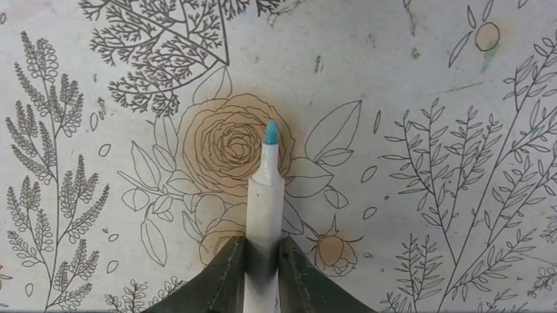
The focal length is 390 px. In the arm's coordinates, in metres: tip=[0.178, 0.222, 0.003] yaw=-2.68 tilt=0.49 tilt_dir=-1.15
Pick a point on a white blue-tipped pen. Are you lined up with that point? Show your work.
White blue-tipped pen: at (266, 181)
Where the gripper would land: (261, 244)
Offset right in the picture: about 0.002 m
Offset up in the picture: about 0.026 m
Picture right, in the arm's axes = (cos(yaw), sin(yaw)) = (cos(-2.68), sin(-2.68)) = (-0.895, -0.445)
Picture up, in the arm's axes = (-sin(yaw), cos(yaw)) = (0.445, -0.895)
Move = offset right * picture right + offset up * picture up = 0.002 * (-0.895, -0.445) + 0.026 * (0.445, -0.895) = (0.010, -0.024) m
New position = tip + move = (0.178, 0.222) + (0.010, -0.024) = (0.188, 0.198) m
Distance to move = sqrt(0.010^2 + (-0.024)^2) = 0.026 m
Lined up (within 0.02 m)? 0.026 >= 0.02, so no
